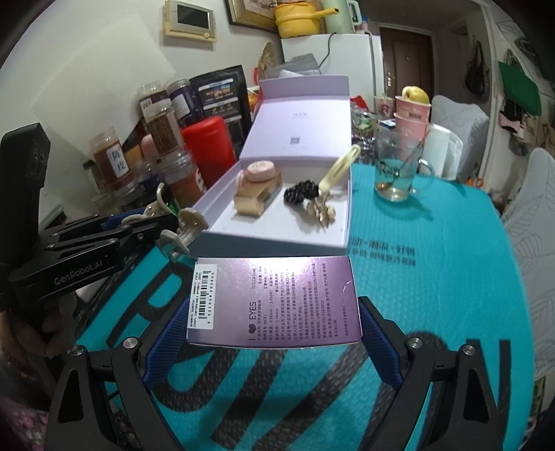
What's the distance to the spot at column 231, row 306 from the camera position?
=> 103 millimeters
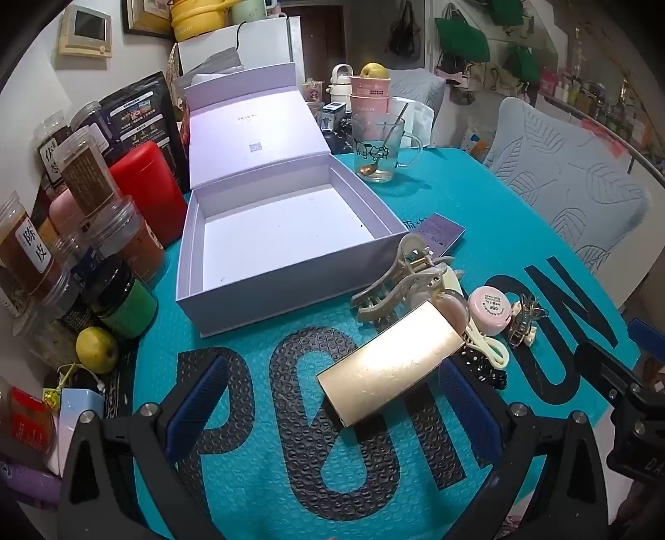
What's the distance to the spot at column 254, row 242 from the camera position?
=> 312 millimeters
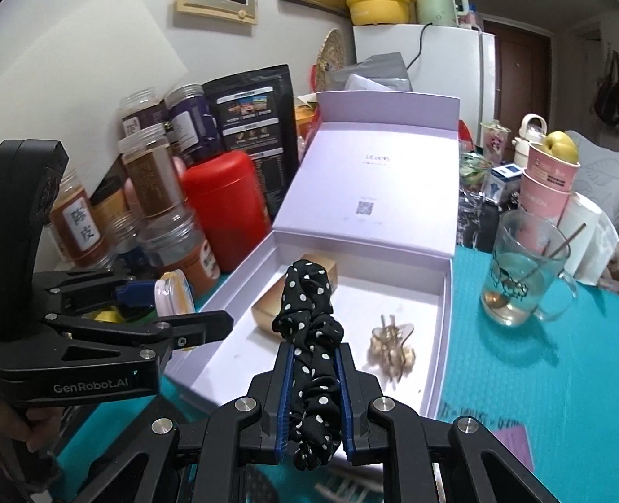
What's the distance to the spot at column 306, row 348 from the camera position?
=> 106 millimeters
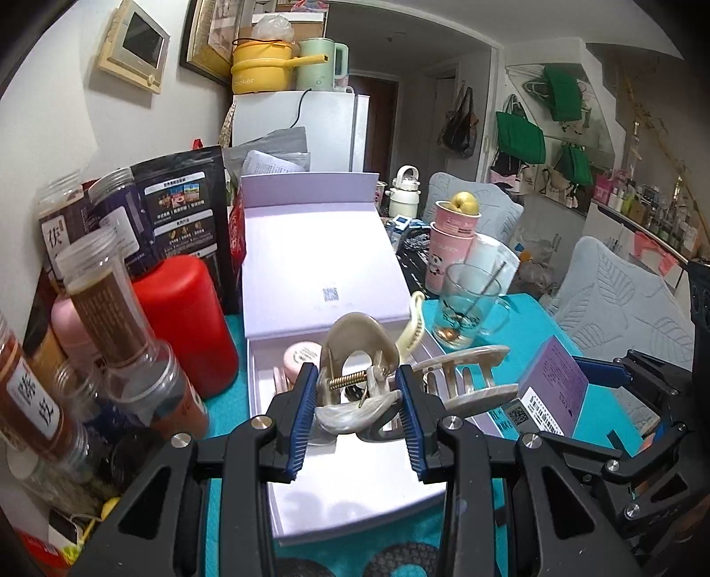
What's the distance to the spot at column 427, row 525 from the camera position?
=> 183 millimeters
